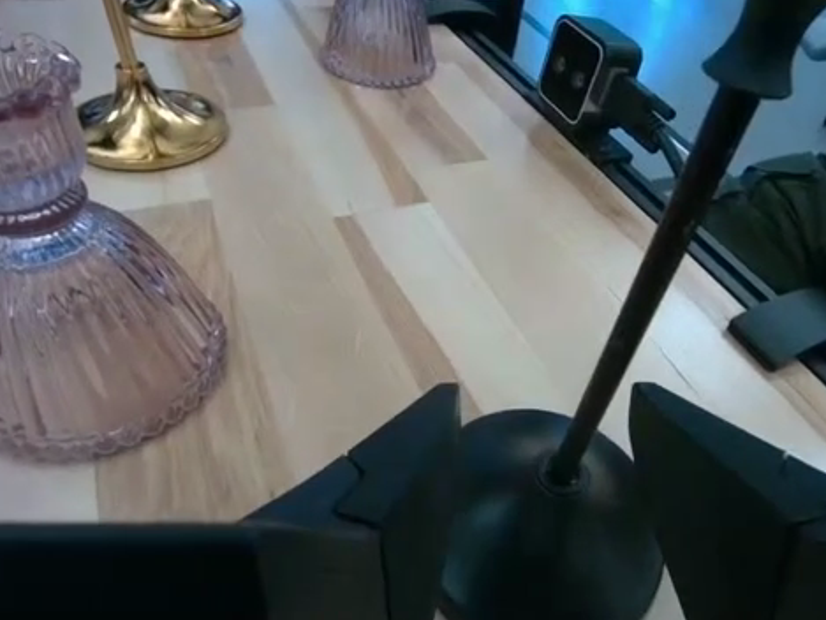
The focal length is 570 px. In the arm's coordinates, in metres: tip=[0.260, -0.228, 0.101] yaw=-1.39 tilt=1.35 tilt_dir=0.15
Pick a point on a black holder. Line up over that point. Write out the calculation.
Black holder: at (553, 557)
Spot straight below the gripper: (502, 581)
Offset right in the image ≈ 0.012 m
Offset up in the image ≈ 0.006 m
Image right, in the arm's axes = (cos(yaw), sin(yaw)) = (cos(-1.39), sin(-1.39)) = (0.180, -0.984)
Image up, in the arm's axes = (-sin(yaw), cos(yaw)) = (0.984, 0.180)
Move = offset right × image right + offset up × image up = 0.012 × (0.180, -0.984) + 0.006 × (0.984, 0.180) = (0.008, -0.011) m
Target = tip + move = (0.260, -0.228) + (0.008, -0.011) = (0.268, -0.239) m
Length of the move = √(0.008² + (-0.011)²) = 0.014 m
Lined up already (within 0.02 m)? 0.014 < 0.02, so yes
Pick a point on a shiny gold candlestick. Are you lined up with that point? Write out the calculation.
Shiny gold candlestick: at (154, 129)
Spot straight below the gripper: (502, 581)
Offset right in the image ≈ -0.163 m
Offset up in the image ≈ 0.173 m
Image right, in the arm's axes = (cos(yaw), sin(yaw)) = (cos(-1.39), sin(-1.39)) = (0.180, -0.984)
Image up, in the arm's axes = (-sin(yaw), cos(yaw)) = (0.984, 0.180)
Move = offset right × image right + offset up × image up = -0.163 × (0.180, -0.984) + 0.173 × (0.984, 0.180) = (0.141, 0.192) m
Target = tip + move = (0.260, -0.228) + (0.141, 0.192) = (0.401, -0.036) m
Length of the move = √(0.141² + 0.192²) = 0.238 m
Lined up (within 0.02 m)? 0.238 ≥ 0.02, so no
